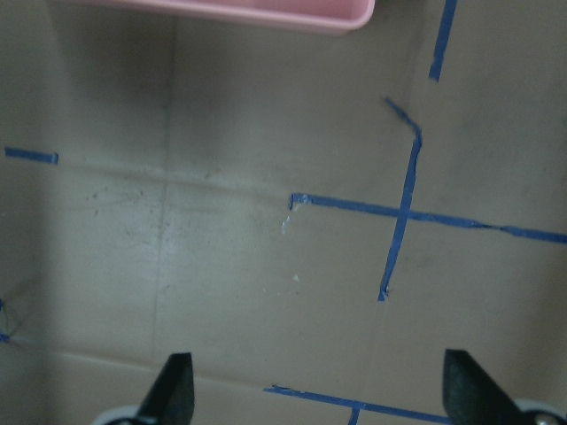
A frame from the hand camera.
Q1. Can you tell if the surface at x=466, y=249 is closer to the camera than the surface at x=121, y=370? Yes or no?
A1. yes

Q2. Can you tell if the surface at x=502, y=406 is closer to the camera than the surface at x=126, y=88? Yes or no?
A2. yes

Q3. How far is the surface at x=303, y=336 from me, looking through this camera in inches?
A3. 18.6 in

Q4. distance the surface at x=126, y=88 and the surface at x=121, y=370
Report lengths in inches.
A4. 13.2 in

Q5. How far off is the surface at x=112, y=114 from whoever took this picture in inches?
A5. 16.7 in

